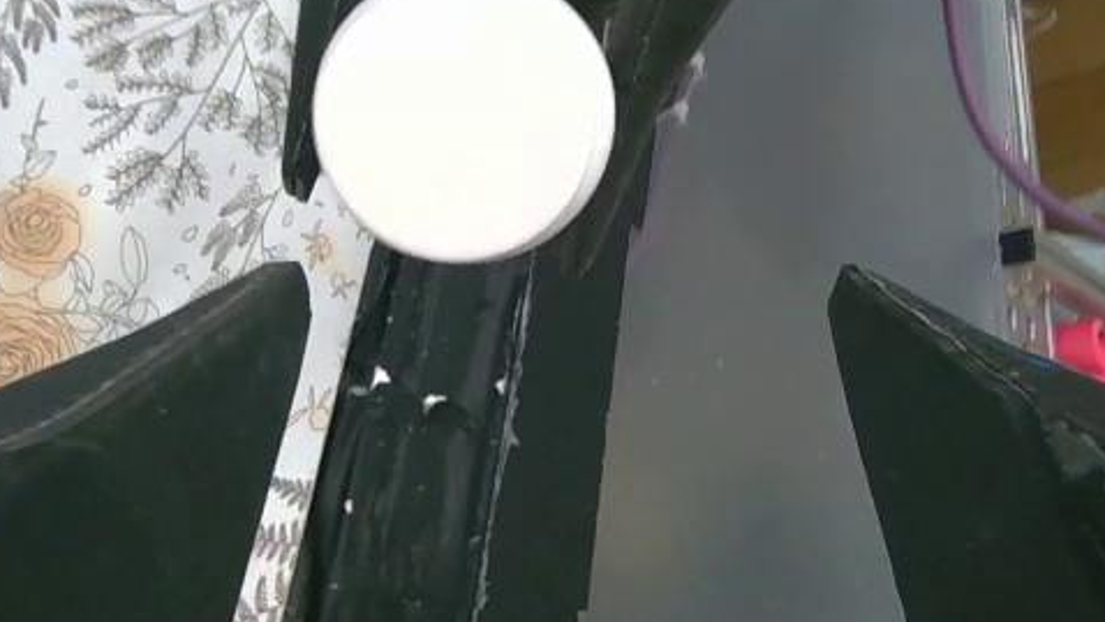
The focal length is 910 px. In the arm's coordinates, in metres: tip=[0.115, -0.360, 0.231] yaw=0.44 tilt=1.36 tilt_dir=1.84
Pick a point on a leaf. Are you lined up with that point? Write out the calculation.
Leaf: at (130, 248)
Spot straight below the gripper: (171, 430)
Gap right in the picture ~ -0.025 m
Gap up in the picture ~ 0.057 m
Picture right, in the arm's axes = (cos(yaw), sin(yaw)) = (cos(0.44), sin(0.44)) = (0.905, 0.426)
Picture up, in the arm's axes = (-sin(yaw), cos(yaw)) = (-0.426, 0.905)
Move = gap right * picture right + gap up * picture up = -0.025 * (0.905, 0.426) + 0.057 * (-0.426, 0.905) = (-0.047, 0.041) m
Target = tip + move = (0.115, -0.360) + (-0.047, 0.041) = (0.068, -0.319) m
Distance to move = sqrt((-0.047)**2 + 0.041**2) = 0.062 m
Lined up (within 0.02 m)? 0.062 >= 0.02, so no
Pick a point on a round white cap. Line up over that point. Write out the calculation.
Round white cap: at (465, 105)
Spot straight below the gripper: (171, 430)
Gap right in the picture ~ -0.028 m (as if seen from straight overhead; perspective puts the point's pixel right of the landing spot)
Gap up in the picture ~ 0.021 m
Picture right, in the arm's axes = (cos(yaw), sin(yaw)) = (cos(0.44), sin(0.44)) = (0.905, 0.426)
Picture up, in the arm's axes = (-sin(yaw), cos(yaw)) = (-0.426, 0.905)
Move = gap right * picture right + gap up * picture up = -0.028 * (0.905, 0.426) + 0.021 * (-0.426, 0.905) = (-0.034, 0.007) m
Target = tip + move = (0.115, -0.360) + (-0.034, 0.007) = (0.081, -0.353) m
Distance to move = sqrt((-0.034)**2 + 0.007**2) = 0.035 m
Lined up already (within 0.02 m)? 0.035 >= 0.02, so no
